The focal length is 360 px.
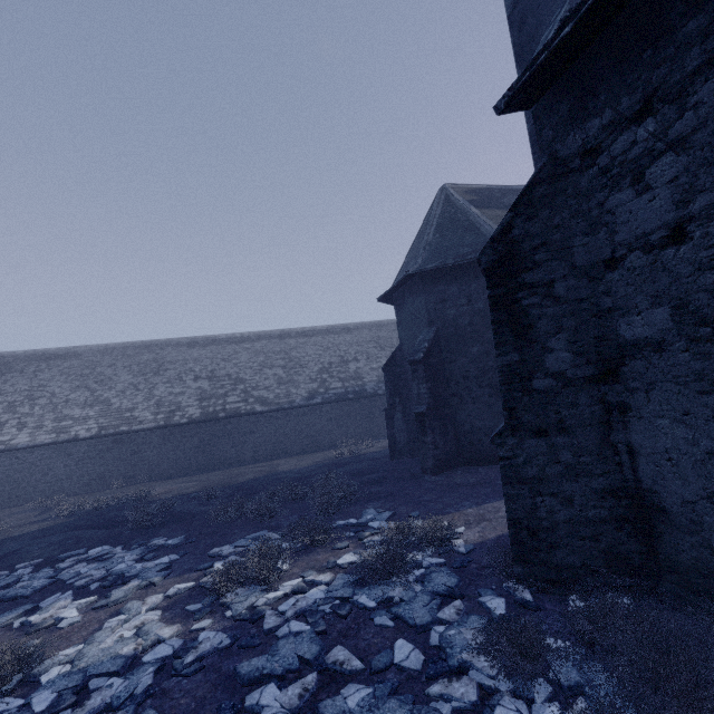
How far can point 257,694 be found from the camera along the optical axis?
12.9 ft

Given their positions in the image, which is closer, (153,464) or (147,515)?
(147,515)

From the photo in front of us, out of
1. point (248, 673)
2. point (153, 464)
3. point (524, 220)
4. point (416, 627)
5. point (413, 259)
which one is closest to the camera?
point (248, 673)

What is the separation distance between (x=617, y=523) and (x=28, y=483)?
80.6ft

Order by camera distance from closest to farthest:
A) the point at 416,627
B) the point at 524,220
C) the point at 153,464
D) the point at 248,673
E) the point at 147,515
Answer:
the point at 248,673, the point at 416,627, the point at 524,220, the point at 147,515, the point at 153,464

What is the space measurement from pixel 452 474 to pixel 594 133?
10.0m

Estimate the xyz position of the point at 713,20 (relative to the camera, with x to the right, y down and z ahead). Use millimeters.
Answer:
(3481, -3285, 3486)

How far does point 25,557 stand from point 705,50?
54.1 feet

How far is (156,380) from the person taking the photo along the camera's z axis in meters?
22.9

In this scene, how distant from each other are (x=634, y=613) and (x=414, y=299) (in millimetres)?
11575

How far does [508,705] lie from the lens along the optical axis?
3.36 m

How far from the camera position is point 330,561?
6887 millimetres

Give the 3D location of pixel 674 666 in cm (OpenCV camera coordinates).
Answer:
(289, 281, 325)

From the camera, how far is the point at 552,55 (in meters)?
4.54

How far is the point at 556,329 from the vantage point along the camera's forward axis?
5.12 m

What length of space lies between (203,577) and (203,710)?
3.49 m

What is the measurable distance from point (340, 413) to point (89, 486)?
554 inches

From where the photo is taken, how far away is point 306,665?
14.3 feet

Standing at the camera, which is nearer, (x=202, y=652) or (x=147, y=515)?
(x=202, y=652)

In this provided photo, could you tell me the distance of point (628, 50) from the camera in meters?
4.23

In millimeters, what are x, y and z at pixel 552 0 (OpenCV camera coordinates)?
(4306, -7839, 7852)

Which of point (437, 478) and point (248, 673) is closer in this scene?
point (248, 673)

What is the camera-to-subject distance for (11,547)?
35.9ft
